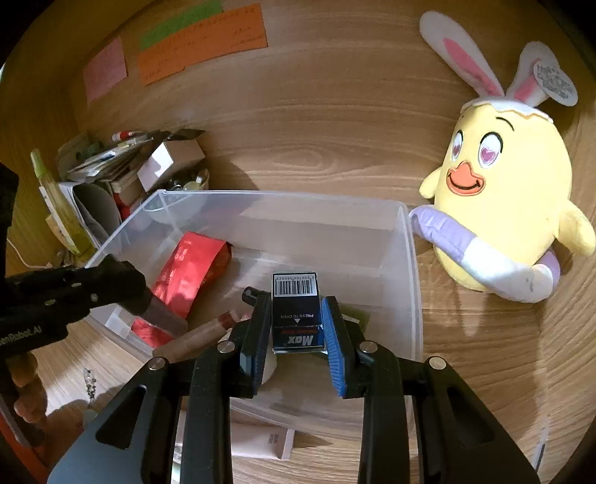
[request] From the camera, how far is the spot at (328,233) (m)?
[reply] The spot at (328,233) sits about 0.208 m away.
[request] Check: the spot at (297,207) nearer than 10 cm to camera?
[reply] no
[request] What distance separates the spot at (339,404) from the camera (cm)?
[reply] About 13.1 cm from the camera.
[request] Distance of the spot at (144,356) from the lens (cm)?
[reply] Estimated at 9.4 cm.
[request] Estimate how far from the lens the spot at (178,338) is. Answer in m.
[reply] Depth: 0.164 m.
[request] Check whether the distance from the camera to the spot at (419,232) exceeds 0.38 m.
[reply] no
